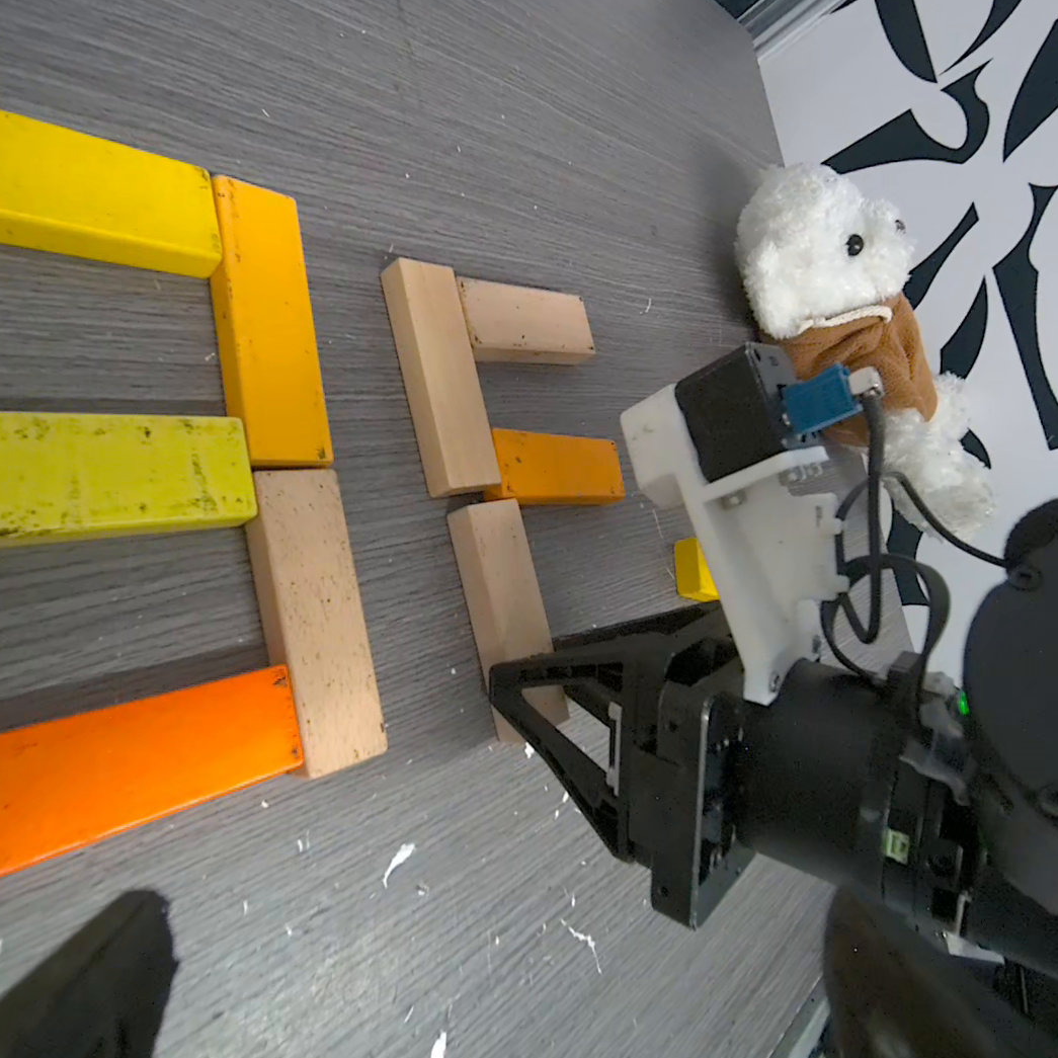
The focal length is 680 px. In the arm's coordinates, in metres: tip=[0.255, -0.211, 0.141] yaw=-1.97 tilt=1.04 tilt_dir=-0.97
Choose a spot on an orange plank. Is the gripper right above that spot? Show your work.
Orange plank: pixel (32, 792)
Spot straight below the gripper: (164, 874)
Offset right in the image ≈ -0.037 m
Offset up in the image ≈ 0.019 m
Image right, in the arm's axes = (cos(yaw), sin(yaw)) = (cos(-1.97), sin(-1.97)) = (-0.389, -0.921)
Image up, in the arm's axes = (-sin(yaw), cos(yaw)) = (0.921, -0.389)
Move = offset right × image right + offset up × image up = -0.037 × (-0.389, -0.921) + 0.019 × (0.921, -0.389) = (0.032, 0.027) m
Goal = tip + move = (0.255, -0.211) + (0.032, 0.027) = (0.287, -0.184) m
Length of the move = √(0.032² + 0.027²) = 0.042 m
Lined up (within 0.02 m)? 0.042 ≥ 0.02, so no
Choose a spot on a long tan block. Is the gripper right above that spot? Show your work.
Long tan block: pixel (424, 299)
Spot straight below the gripper: (164, 874)
Offset right in the image ≈ 0.065 m
Offset up in the image ≈ 0.197 m
Image right, in the arm's axes = (cos(yaw), sin(yaw)) = (cos(-1.97), sin(-1.97)) = (-0.389, -0.921)
Image up, in the arm's axes = (-sin(yaw), cos(yaw)) = (0.921, -0.389)
Move = offset right × image right + offset up × image up = 0.065 × (-0.389, -0.921) + 0.197 × (0.921, -0.389) = (0.156, -0.136) m
Goal = tip + move = (0.255, -0.211) + (0.156, -0.136) = (0.411, -0.347) m
Length of the move = √(0.156² + (-0.136)²) = 0.207 m
Lined up (within 0.02 m)? 0.207 ≥ 0.02, so no
